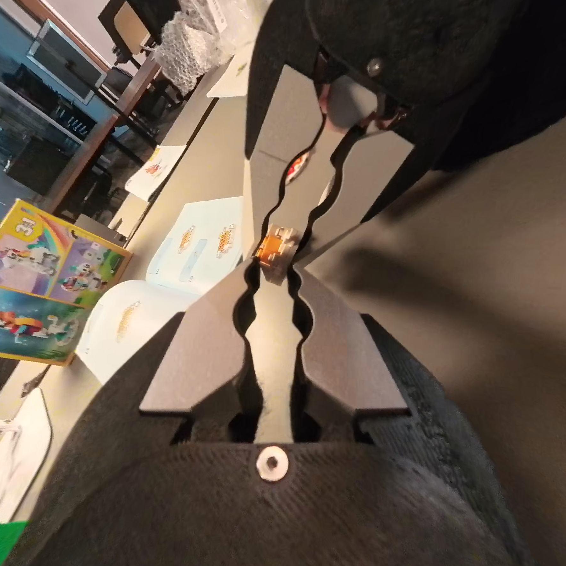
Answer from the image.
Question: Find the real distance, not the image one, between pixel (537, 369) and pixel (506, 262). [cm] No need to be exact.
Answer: 5 centimeters

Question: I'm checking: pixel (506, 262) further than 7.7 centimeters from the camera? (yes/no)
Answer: yes

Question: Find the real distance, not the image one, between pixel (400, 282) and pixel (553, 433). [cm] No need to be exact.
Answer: 9 centimeters

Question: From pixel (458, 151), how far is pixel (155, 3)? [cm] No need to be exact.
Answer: 219 centimeters

